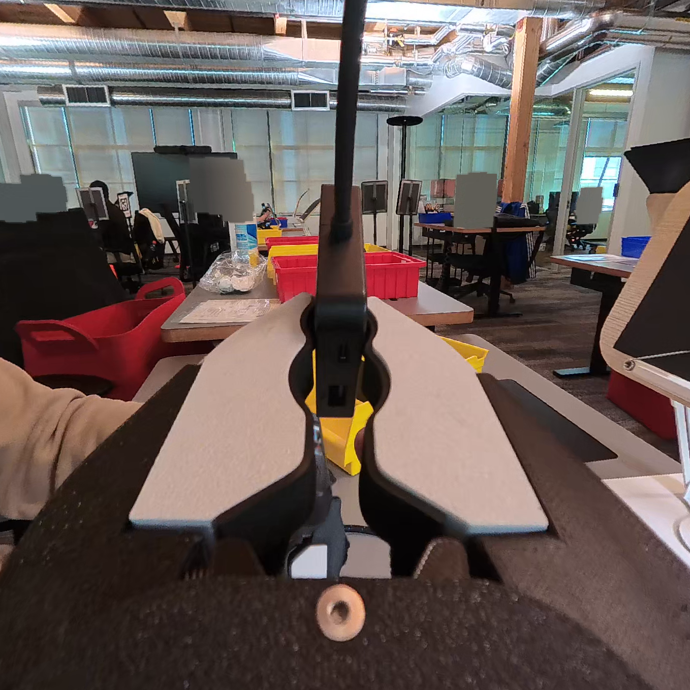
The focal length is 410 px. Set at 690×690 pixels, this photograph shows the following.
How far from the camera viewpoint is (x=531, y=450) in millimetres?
77

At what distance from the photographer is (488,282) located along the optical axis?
462.7 centimetres

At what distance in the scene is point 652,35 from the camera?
3.659 meters

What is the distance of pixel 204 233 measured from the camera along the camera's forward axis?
3369 millimetres

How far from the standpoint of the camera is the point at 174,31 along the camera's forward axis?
4750 mm

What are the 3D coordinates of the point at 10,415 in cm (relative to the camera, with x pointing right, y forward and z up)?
(-33.9, 41.8, -6.9)

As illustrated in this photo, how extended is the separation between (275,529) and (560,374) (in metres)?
2.761

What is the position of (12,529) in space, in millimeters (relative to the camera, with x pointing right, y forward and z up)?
(-373, 467, -204)

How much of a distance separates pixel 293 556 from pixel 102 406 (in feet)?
0.935

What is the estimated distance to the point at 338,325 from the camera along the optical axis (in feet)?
0.354

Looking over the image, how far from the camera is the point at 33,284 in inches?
42.85

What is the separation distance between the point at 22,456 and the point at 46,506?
46.1 cm

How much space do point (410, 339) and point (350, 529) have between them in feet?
1.255

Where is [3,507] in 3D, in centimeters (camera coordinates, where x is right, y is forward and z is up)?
(-34.9, 42.4, -16.3)

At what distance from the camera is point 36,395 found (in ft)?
1.456

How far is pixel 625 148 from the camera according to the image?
4.486 m

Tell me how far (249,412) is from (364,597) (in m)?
0.041
